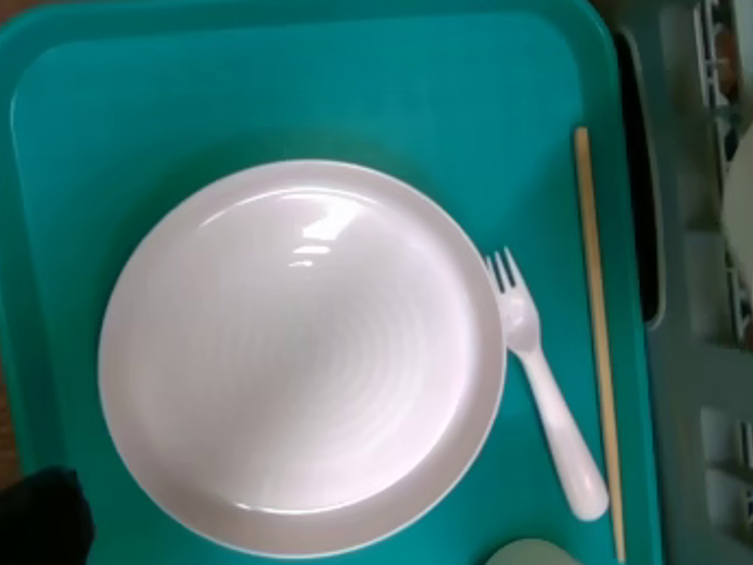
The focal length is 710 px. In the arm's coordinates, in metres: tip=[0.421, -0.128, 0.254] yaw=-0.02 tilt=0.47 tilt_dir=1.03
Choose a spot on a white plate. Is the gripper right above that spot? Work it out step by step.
White plate: at (306, 354)
Where the gripper would land: (294, 297)
Gap right in the picture ≈ 0.006 m
Gap up in the picture ≈ -0.028 m
Picture right, in the arm's axes = (cos(yaw), sin(yaw)) = (cos(-0.02), sin(-0.02)) = (1.000, -0.020)
Picture up, in the arm's axes = (-sin(yaw), cos(yaw)) = (0.020, 1.000)
Move = gap right × picture right + gap up × picture up = 0.006 × (1.000, -0.020) + (-0.028) × (0.020, 1.000) = (0.005, -0.028) m
Target = tip + move = (0.421, -0.128) + (0.005, -0.028) = (0.426, -0.156) m
Length of the move = √(0.005² + (-0.028)²) = 0.028 m
Lined up (within 0.02 m)? 0.028 ≥ 0.02, so no
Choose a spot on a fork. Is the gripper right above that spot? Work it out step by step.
Fork: at (583, 485)
Where the gripper would land: (294, 297)
Gap right in the picture ≈ 0.151 m
Gap up in the picture ≈ -0.103 m
Picture right, in the arm's axes = (cos(yaw), sin(yaw)) = (cos(-0.02), sin(-0.02)) = (1.000, -0.020)
Picture up, in the arm's axes = (-sin(yaw), cos(yaw)) = (0.020, 1.000)
Move = gap right × picture right + gap up × picture up = 0.151 × (1.000, -0.020) + (-0.103) × (0.020, 1.000) = (0.149, -0.106) m
Target = tip + move = (0.421, -0.128) + (0.149, -0.106) = (0.570, -0.234) m
Length of the move = √(0.149² + (-0.106)²) = 0.183 m
Lined up (within 0.02 m)? 0.183 ≥ 0.02, so no
